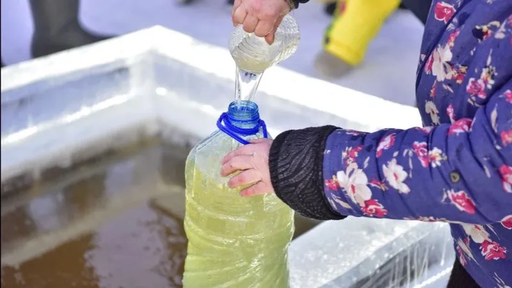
Q: With the gripper opened to 0.07 feet, will the bottle neck near (243, 114) fit between the fingers?
a) No
b) Yes
A: a) No
